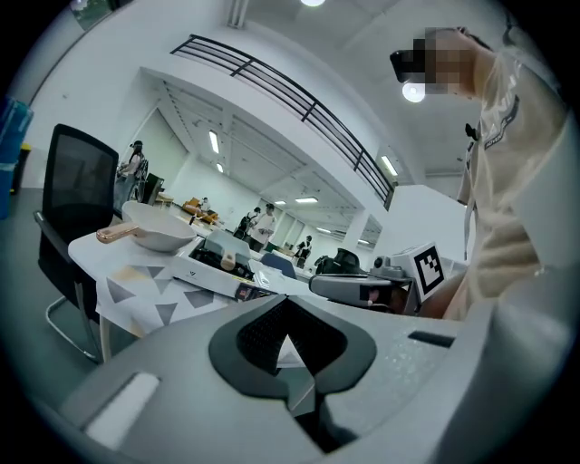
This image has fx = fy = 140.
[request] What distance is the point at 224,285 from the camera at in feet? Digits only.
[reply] 1.2
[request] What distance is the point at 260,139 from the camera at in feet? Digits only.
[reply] 8.4
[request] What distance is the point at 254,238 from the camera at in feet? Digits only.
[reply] 10.1
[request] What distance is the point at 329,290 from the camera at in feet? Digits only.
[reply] 0.5
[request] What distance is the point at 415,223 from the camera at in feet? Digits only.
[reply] 7.8
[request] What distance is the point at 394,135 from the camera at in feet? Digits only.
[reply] 9.0
